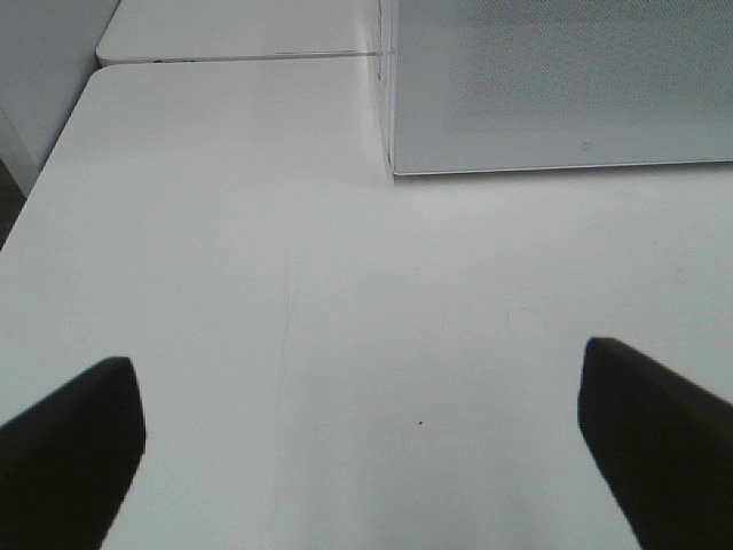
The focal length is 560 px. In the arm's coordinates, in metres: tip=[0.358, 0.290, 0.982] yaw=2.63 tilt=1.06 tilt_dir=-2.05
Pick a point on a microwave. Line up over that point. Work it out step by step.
Microwave: pixel (493, 85)
Spot straight below the gripper: below the picture
Error right in the picture ≈ 0.099 m
Error up in the picture ≈ 0.345 m
Picture right, in the arm's axes = (cos(yaw), sin(yaw)) = (cos(2.63), sin(2.63)) = (-0.872, 0.490)
Picture up, in the arm's axes = (-sin(yaw), cos(yaw)) = (-0.490, -0.872)
Move = error right * picture right + error up * picture up = 0.099 * (-0.872, 0.490) + 0.345 * (-0.490, -0.872) = (-0.255, -0.252) m
Goal = tip + move = (0.358, 0.290) + (-0.255, -0.252) = (0.103, 0.038) m
Length of the move = sqrt((-0.255)^2 + (-0.252)^2) = 0.359 m
Already lined up (within 0.02 m)? 0.359 >= 0.02, so no
